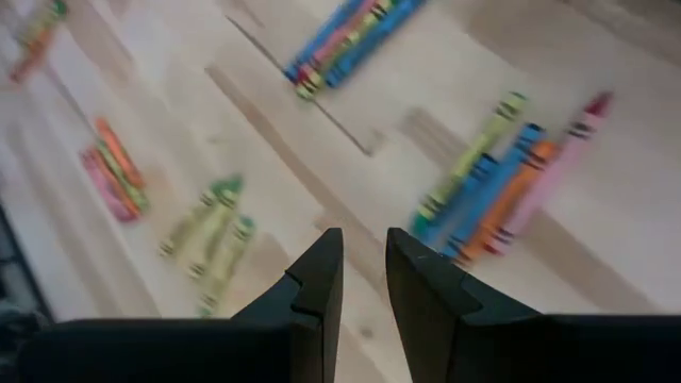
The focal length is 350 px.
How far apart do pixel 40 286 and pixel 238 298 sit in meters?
0.286

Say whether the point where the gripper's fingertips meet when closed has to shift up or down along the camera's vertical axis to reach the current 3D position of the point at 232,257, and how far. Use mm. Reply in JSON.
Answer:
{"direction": "down", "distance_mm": 34}

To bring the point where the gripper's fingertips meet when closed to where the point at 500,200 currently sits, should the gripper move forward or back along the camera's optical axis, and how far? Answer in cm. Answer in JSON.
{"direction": "forward", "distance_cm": 6.4}

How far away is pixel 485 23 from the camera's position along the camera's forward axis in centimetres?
18.2

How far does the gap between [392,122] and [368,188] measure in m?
0.042

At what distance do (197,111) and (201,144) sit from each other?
0.027 m

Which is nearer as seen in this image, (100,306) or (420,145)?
(420,145)

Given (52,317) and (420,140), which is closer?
(420,140)

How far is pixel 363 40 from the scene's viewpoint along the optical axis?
207 mm

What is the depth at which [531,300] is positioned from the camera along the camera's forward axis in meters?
0.172

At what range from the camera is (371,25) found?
8.07 inches

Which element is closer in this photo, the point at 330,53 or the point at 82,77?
the point at 330,53

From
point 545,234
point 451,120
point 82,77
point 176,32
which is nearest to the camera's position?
point 545,234

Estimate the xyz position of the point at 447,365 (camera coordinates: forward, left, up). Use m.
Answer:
(0.065, -0.021, -0.034)

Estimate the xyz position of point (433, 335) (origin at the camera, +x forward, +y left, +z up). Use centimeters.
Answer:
(7.1, -2.0, -3.1)

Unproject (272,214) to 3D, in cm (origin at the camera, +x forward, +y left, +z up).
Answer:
(24.3, 4.6, -1.9)

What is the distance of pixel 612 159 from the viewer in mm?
157

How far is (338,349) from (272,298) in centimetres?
17.6

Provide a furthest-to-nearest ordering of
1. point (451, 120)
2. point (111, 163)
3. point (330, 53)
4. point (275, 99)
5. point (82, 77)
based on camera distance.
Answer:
point (82, 77), point (111, 163), point (275, 99), point (330, 53), point (451, 120)

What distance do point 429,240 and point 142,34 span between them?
1.004 ft

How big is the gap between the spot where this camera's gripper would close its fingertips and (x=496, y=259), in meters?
0.101

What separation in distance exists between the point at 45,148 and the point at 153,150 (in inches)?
7.25

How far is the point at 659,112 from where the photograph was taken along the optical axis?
5.91 inches

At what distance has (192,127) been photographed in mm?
279

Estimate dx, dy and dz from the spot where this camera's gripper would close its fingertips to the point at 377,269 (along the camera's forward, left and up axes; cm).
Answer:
(9.9, -1.3, -3.1)

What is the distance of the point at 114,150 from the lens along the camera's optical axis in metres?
0.318

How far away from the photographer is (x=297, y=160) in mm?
234
